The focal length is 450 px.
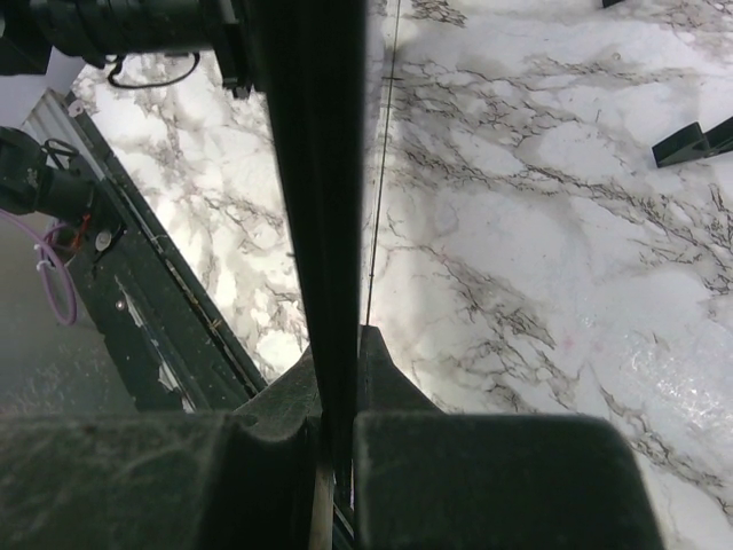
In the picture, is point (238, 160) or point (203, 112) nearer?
point (238, 160)

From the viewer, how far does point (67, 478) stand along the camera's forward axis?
31 mm

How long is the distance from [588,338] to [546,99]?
19.9 centimetres

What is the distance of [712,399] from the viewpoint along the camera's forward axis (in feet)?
0.920

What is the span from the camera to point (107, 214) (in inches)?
23.51

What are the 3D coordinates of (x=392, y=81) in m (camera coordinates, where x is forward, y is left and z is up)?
(0.445, -0.022, 0.194)

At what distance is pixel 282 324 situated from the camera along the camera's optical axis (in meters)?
0.439

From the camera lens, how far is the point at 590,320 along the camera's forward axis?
1.053 feet

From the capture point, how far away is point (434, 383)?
361 millimetres

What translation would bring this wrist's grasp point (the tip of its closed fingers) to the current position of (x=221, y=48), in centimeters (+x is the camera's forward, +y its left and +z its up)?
(12.6, 8.5, 16.1)

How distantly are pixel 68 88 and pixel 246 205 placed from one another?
54.3cm

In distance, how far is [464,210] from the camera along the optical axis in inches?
15.06

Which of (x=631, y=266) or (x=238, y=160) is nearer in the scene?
(x=631, y=266)

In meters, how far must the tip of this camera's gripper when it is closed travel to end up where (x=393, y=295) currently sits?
0.246

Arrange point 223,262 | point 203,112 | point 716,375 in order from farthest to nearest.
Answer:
point 203,112
point 223,262
point 716,375

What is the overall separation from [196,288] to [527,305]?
0.353 meters

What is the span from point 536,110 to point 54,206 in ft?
1.911

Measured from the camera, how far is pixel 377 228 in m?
0.416

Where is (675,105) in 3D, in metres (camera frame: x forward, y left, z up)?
(0.327, -0.225, 0.126)

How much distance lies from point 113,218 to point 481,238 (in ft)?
1.596

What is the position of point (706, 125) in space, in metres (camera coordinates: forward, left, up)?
(0.316, -0.239, 0.108)

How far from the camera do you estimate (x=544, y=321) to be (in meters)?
0.335

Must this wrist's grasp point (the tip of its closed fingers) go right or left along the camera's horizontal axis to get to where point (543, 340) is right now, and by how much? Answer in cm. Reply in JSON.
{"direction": "right", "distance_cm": 13.5}

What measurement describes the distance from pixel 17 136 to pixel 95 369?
0.286m

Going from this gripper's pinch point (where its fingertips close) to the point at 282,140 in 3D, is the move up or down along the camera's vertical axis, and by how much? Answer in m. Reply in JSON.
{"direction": "up", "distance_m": 0.035}

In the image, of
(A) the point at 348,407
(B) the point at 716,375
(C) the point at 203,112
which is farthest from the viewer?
(C) the point at 203,112

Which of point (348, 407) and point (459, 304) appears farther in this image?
point (459, 304)
